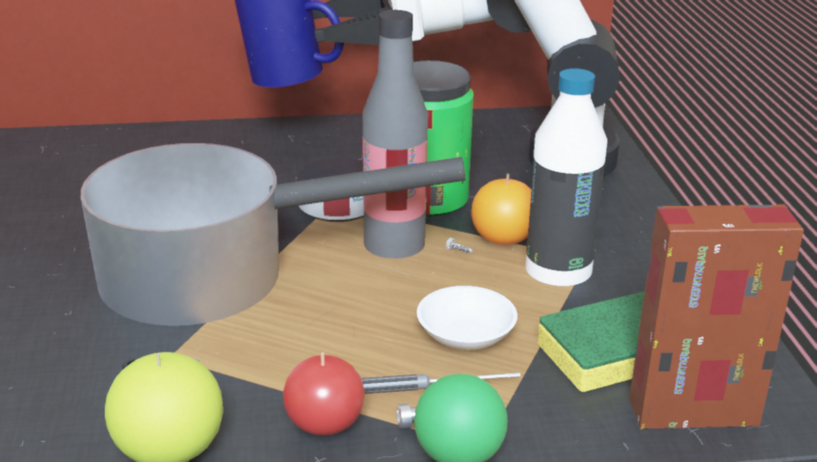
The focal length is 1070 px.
the bottle located at 566,185 observed depth (mm): 938
Euclidean the ball located at 461,419–the pot located at 214,253 (mm): 279
distance camera to the ball located at 461,419 (mm): 736
depth of the spot at pixel 299,366 (mm): 793
measured depth of the spot at pixel 165,224 (mm): 1051
the box located at 712,314 camera range (mm): 765
the spot at pixel 696,284 distance from viewpoint (mm): 751
